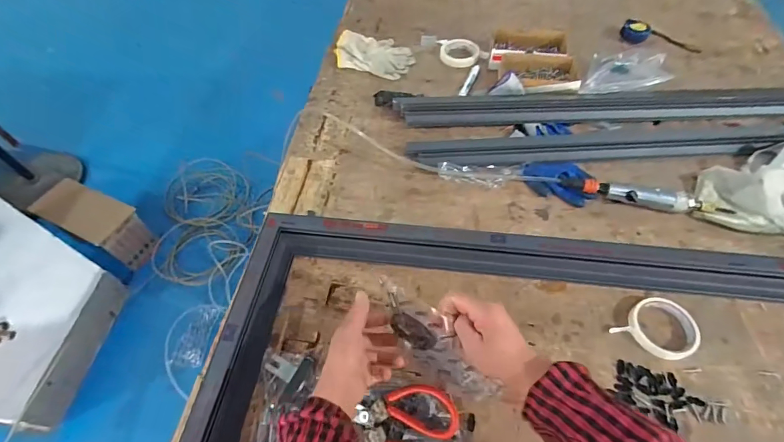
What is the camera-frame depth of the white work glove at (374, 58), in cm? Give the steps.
Edge pixels: (335, 44), (415, 63)
Actual size parallel to the image plane ≈ 21.8 cm
Size in pixels = sqrt((415 - 335)^2 + (63 - 44)^2) = 82 px
Focal length ≈ 380 px
Depth = focal length * actual size / size in pixels = 380 * 21.8 / 82 = 101.0 cm
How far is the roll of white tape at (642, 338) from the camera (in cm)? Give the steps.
Edge pixels: (629, 311), (699, 346)
Actual size parallel to the image plane ≈ 12.0 cm
Size in pixels = sqrt((699 - 629)^2 + (346 - 311)^2) = 78 px
Depth = focal length * actual size / size in pixels = 380 * 12.0 / 78 = 58.5 cm
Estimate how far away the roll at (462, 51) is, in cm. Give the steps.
Edge pixels: (439, 53), (480, 53)
Actual size parallel to the image plane ≈ 10.9 cm
Size in pixels = 480 - 439 = 41 px
Depth = focal length * actual size / size in pixels = 380 * 10.9 / 41 = 101.0 cm
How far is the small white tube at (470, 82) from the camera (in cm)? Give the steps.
Edge pixels: (478, 64), (462, 96)
Actual size parallel to the image plane ≈ 9.0 cm
Size in pixels = sqrt((478 - 462)^2 + (96 - 64)^2) = 36 px
Depth = focal length * actual size / size in pixels = 380 * 9.0 / 36 = 95.0 cm
